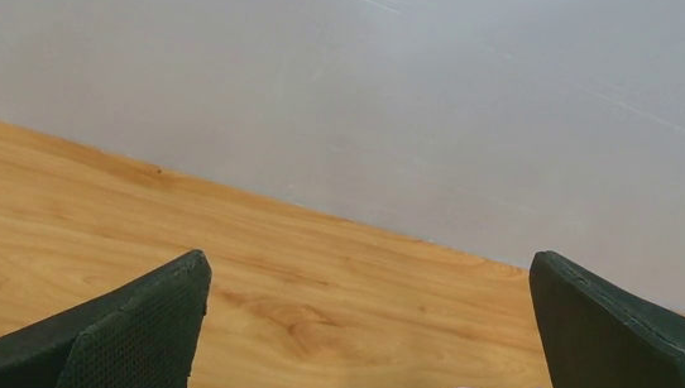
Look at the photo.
Between the point at [340, 67] and the point at [650, 210], which is nearer the lens?
the point at [340, 67]
I want to know how far the point at [545, 153] is from the camera.
roughly 54.0cm
How far off is the point at [30, 124] from whoever took this picture?
roughly 52.4cm
Depth estimate for the point at [393, 365], please.
roughly 48.5cm
